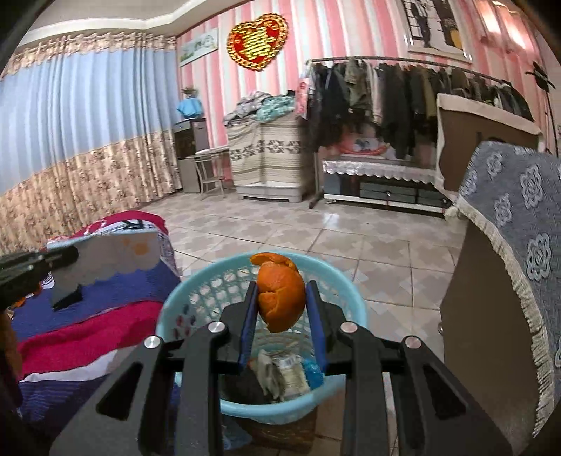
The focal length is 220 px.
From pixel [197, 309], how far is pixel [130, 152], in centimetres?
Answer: approx. 280.5 cm
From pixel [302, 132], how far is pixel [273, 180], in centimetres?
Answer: approx. 52.7 cm
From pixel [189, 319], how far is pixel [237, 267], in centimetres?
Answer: approx. 11.3 cm
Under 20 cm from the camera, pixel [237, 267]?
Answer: no
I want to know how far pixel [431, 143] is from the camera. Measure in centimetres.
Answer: approx. 151.8 cm
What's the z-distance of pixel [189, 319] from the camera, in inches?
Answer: approx. 10.6 in
